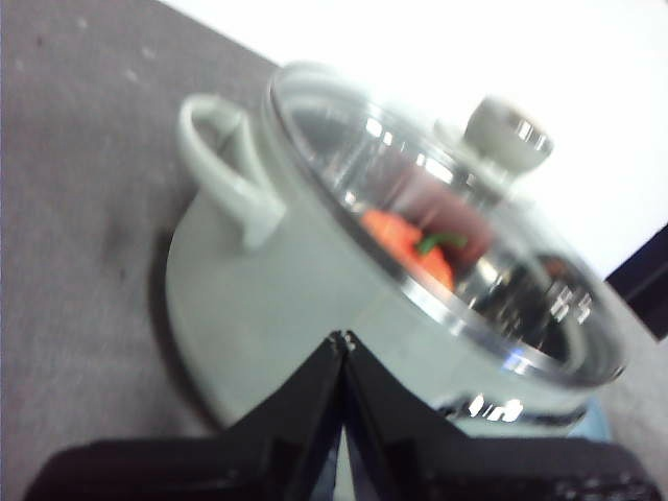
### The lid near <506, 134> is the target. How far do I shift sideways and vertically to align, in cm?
Right by 8.2 centimetres, up by 4.4 centimetres.

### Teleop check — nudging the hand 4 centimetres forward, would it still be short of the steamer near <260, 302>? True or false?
True.

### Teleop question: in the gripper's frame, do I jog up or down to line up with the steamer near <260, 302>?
Down.

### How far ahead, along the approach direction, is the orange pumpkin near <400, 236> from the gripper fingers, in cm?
About 19.3 centimetres.

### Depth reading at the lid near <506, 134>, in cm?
About 23.5 centimetres.

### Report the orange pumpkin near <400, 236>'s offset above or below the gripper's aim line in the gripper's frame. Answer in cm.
Down by 3.2 centimetres.

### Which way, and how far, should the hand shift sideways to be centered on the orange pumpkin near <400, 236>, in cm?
Right by 4.0 centimetres.

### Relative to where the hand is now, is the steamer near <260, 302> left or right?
Left.

